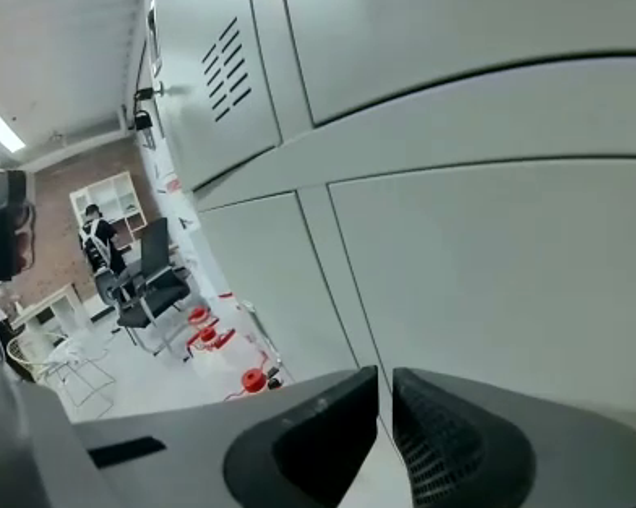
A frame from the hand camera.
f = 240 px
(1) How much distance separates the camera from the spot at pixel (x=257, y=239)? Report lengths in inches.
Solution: The spot at pixel (x=257, y=239) sits about 10.0 in away.
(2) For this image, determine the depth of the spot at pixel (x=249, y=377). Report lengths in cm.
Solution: Its depth is about 63.4 cm.
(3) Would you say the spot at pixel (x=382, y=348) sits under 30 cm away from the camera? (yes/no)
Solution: Yes.
